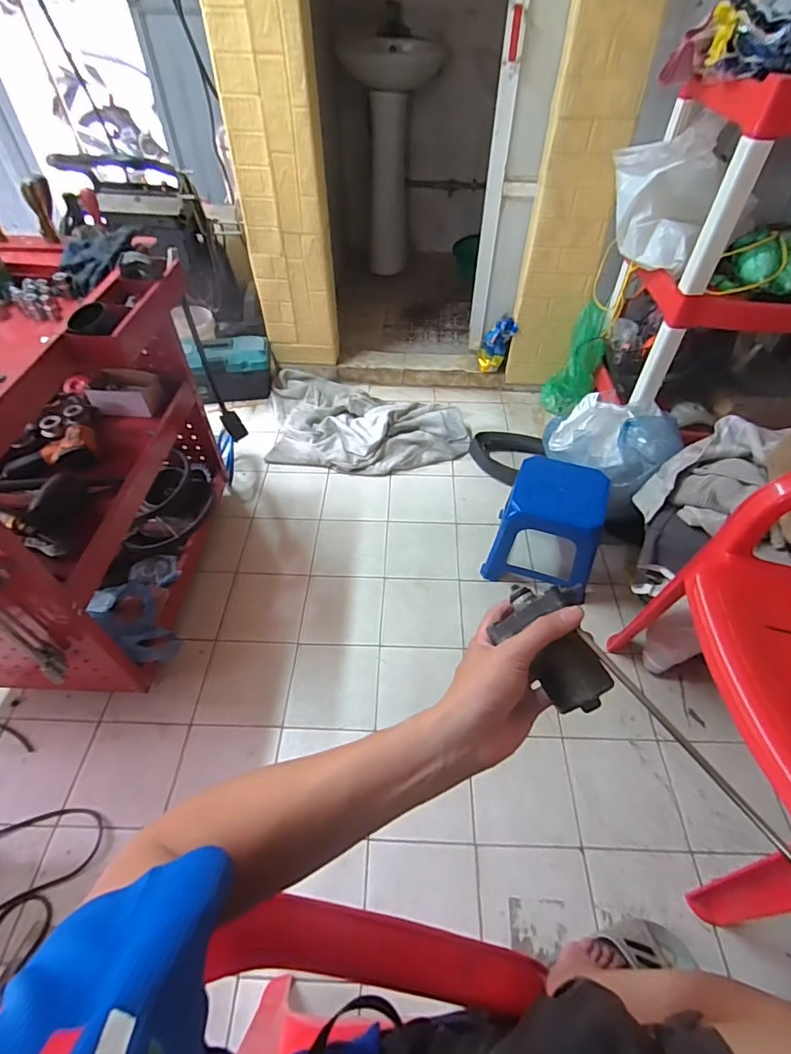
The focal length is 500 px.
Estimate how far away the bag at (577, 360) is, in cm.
161.7
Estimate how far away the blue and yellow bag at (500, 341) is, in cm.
175.8
